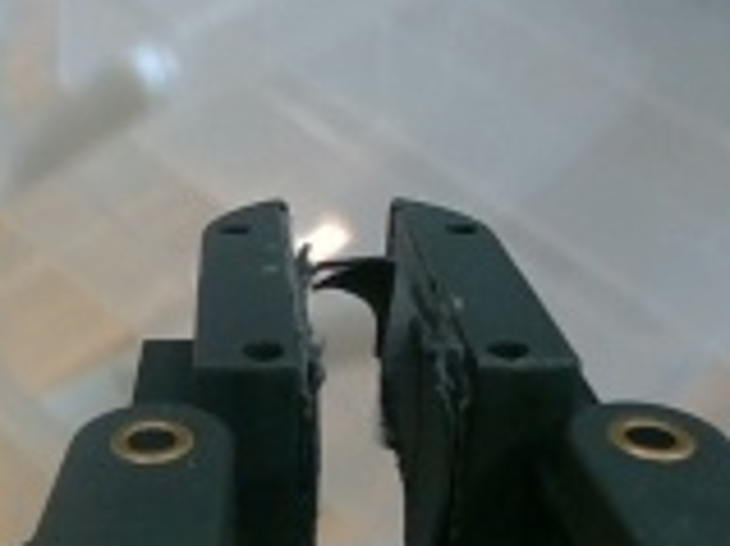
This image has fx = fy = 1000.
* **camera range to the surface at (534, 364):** 0.084 m.
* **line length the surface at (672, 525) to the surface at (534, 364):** 0.019 m.
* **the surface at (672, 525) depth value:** 0.069 m.
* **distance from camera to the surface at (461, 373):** 0.088 m.
